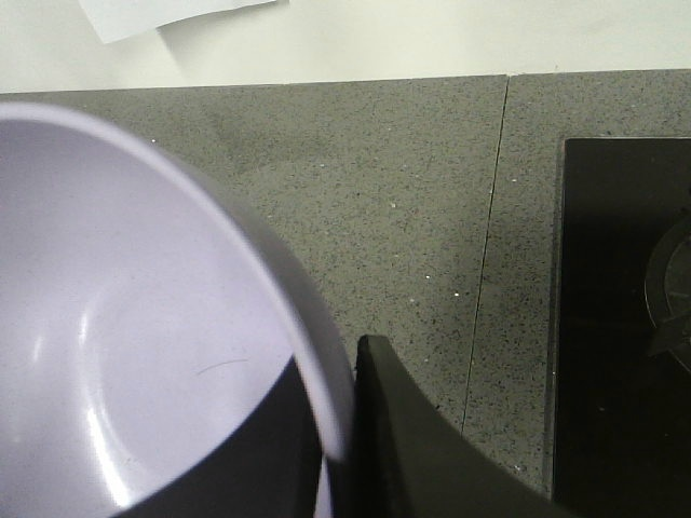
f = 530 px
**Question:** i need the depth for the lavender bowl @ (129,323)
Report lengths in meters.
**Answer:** ~0.154 m.

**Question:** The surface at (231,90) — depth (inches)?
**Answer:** ~26.9 in.

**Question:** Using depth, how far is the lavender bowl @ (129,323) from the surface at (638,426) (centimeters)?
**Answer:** ~32.0 cm.

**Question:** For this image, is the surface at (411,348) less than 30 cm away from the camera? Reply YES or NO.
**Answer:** NO.

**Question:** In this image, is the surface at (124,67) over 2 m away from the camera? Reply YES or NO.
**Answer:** NO.

